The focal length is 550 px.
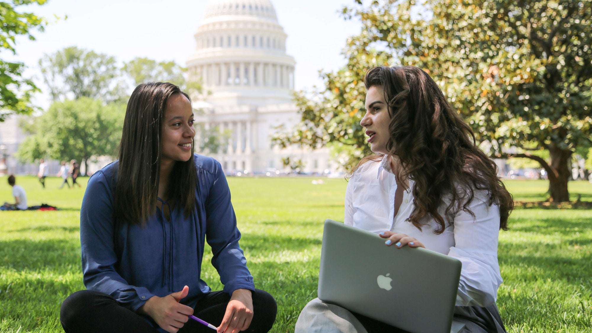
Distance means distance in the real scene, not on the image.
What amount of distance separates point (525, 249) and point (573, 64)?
29.3ft

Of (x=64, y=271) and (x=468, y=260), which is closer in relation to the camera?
(x=468, y=260)

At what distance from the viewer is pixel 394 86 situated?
83.7 inches

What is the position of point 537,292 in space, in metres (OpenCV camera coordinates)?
(1.68, 0.87, 3.79)

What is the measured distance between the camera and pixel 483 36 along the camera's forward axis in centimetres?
1269

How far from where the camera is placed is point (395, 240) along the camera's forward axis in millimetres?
1717

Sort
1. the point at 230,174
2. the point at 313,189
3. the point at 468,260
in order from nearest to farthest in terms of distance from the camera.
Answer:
the point at 468,260
the point at 313,189
the point at 230,174

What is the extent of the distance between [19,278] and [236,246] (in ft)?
8.50

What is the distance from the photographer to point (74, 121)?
142 feet

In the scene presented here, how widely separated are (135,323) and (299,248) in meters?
4.01

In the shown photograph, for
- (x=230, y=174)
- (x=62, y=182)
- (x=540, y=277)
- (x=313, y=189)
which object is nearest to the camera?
(x=540, y=277)

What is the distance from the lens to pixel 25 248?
603cm

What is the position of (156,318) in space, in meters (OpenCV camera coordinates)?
(-0.54, 0.59, 2.10)

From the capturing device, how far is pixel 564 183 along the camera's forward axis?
14703 mm

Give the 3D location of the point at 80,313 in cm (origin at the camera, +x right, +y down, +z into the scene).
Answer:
(-80, 54, 203)

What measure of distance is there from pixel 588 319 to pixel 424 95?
1.88m

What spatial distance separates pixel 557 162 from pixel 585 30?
372 cm

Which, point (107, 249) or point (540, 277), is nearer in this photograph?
point (107, 249)

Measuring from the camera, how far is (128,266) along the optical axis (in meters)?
2.33

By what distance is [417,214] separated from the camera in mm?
1974

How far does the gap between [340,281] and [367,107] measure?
28.4 inches

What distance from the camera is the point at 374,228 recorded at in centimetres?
213

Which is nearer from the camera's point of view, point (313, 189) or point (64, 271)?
point (64, 271)
